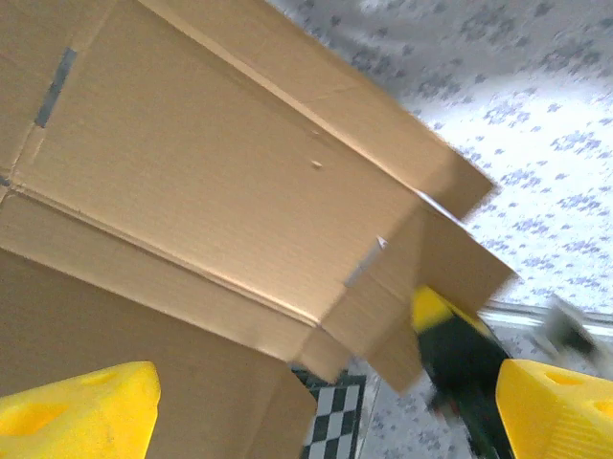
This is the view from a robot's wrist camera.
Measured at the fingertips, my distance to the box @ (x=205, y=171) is 23.3 cm.
